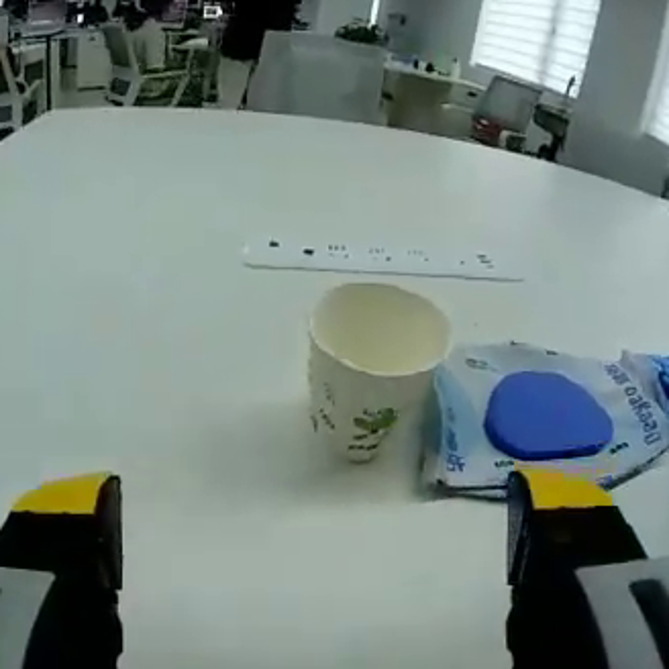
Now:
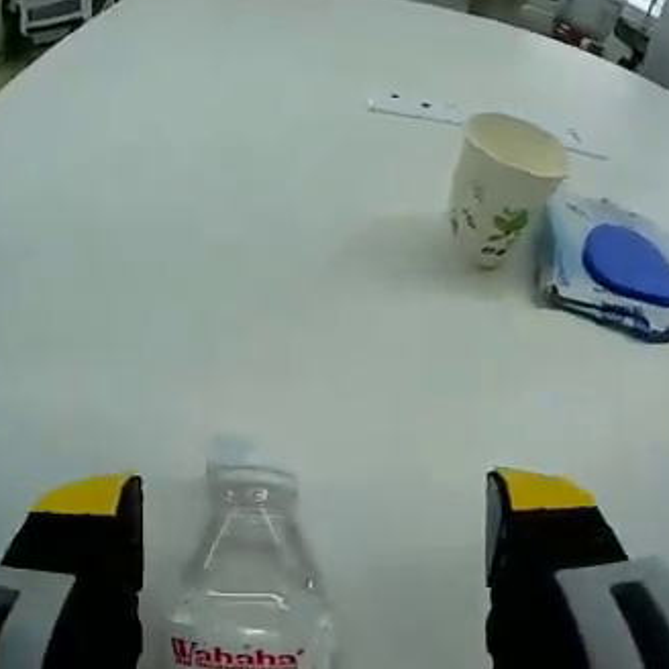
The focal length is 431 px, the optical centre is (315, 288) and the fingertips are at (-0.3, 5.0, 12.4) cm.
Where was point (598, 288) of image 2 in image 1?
[502, 460]
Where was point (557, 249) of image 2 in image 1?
[446, 428]
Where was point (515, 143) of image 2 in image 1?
[370, 334]
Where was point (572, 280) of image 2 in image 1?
[467, 459]
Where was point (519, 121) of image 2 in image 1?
[387, 288]
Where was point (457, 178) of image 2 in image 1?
[311, 373]
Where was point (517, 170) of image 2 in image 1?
[367, 374]
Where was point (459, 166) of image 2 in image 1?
[311, 360]
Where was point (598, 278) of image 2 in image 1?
[503, 447]
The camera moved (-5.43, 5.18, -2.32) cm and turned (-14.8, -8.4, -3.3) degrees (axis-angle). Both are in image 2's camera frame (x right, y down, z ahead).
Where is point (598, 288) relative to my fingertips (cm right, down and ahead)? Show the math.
In image 1: (502, 460)
Lens distortion: too large to triangulate
Depth ~ 25.2 cm
Right of the camera ~ 19.6 cm
Down from the camera ~ 0.0 cm
From the fingertips = (right, down, depth) - fingertips = (19.6, 0.0, 25.2) - (-0.3, 5.0, 12.4) = (19.9, -5.0, 12.8) cm
Would the fingertips close on that exact spot? no
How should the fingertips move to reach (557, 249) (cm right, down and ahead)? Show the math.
In image 1: (446, 428)
Lens distortion: too large to triangulate
Depth ~ 25.5 cm
Right of the camera ~ 16.2 cm
Down from the camera ~ -2.6 cm
From the fingertips = (right, down, depth) - fingertips = (16.2, -2.6, 25.5) - (-0.3, 5.0, 12.4) = (16.5, -7.6, 13.1) cm
Would the fingertips close on that exact spot? no
